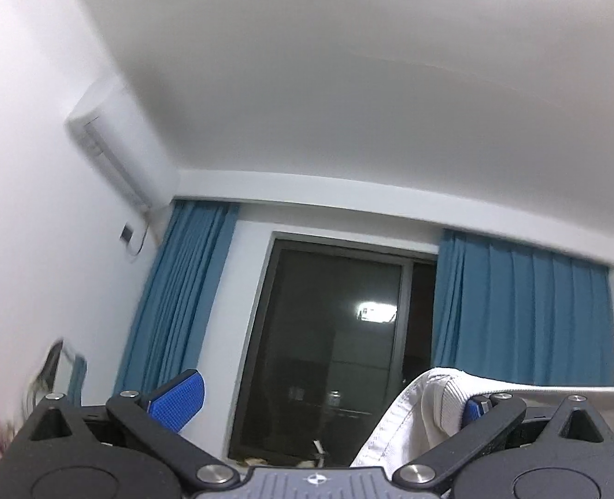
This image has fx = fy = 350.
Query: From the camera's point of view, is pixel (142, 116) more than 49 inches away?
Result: Yes
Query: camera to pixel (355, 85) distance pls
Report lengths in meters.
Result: About 1.424 meters.
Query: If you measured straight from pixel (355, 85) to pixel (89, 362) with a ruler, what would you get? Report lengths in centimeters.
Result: About 198.2 centimeters.
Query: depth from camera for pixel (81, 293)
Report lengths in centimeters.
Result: About 152.3 centimeters.
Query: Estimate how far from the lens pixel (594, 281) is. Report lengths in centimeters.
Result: Roughly 174.1 centimeters.
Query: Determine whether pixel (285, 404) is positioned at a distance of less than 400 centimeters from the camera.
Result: Yes
